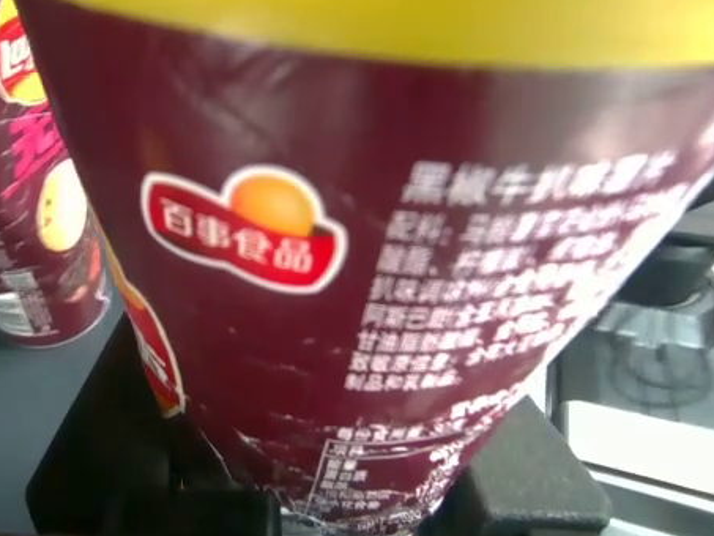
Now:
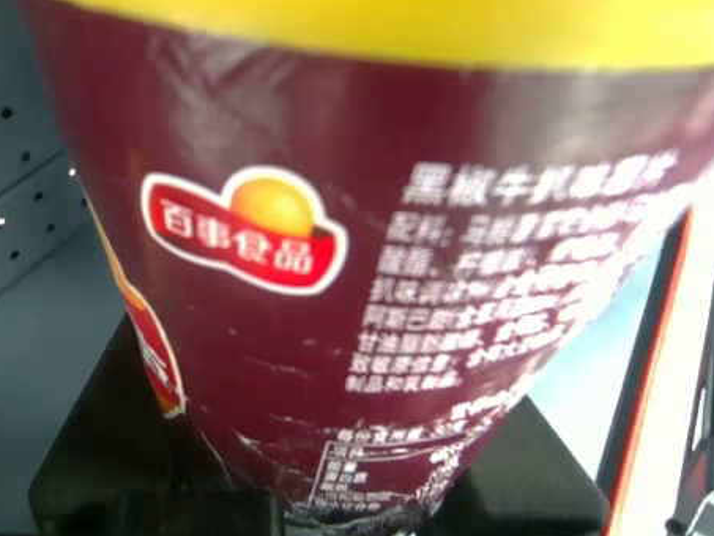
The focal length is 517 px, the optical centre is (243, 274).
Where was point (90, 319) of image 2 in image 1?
out of view
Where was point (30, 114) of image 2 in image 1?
out of view
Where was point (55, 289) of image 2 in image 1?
out of view
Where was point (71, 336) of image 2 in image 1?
out of view
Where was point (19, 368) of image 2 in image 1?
out of view
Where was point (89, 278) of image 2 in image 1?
out of view
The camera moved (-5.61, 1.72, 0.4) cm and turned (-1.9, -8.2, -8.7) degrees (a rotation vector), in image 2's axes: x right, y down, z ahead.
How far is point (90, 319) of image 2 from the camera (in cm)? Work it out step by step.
In image 1: out of view, so can't triangulate
Depth by eye: about 26.2 cm
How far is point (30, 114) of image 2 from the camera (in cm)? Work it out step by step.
In image 1: out of view, so can't triangulate
Depth by eye: about 23.2 cm
